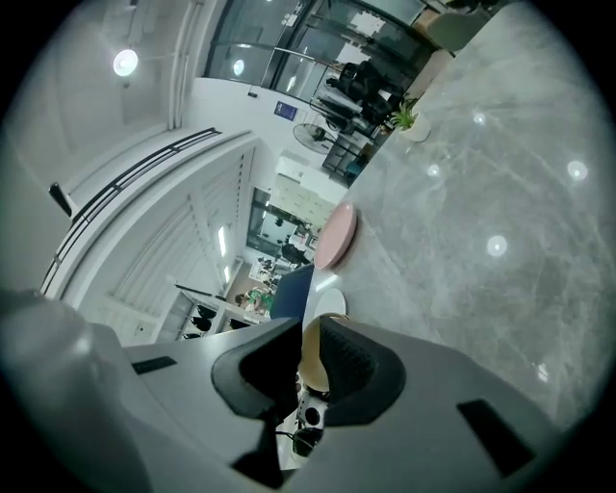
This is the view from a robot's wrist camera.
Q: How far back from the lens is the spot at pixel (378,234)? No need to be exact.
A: 12 inches
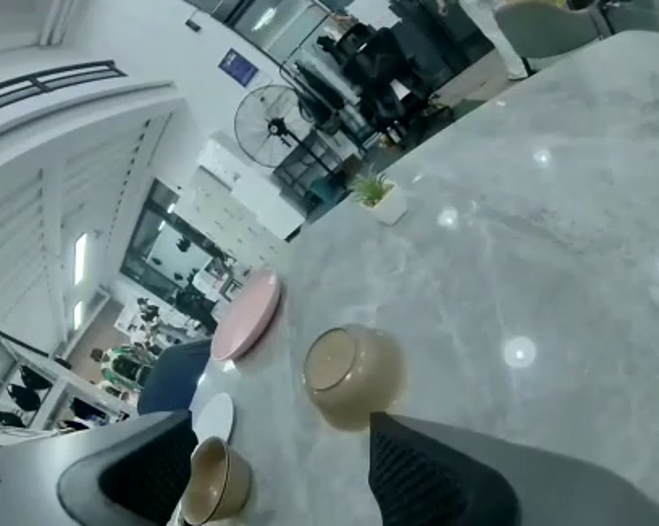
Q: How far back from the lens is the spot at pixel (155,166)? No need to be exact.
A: 123 inches
